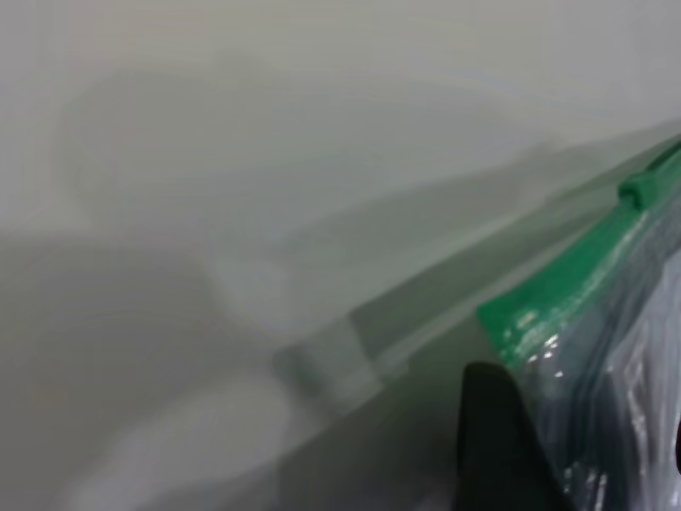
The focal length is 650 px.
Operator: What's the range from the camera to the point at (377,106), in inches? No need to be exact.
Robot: 6 in
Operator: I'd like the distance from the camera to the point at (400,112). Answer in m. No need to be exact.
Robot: 0.15 m
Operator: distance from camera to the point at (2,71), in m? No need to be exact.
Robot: 0.10 m
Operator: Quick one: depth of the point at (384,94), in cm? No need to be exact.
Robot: 15 cm
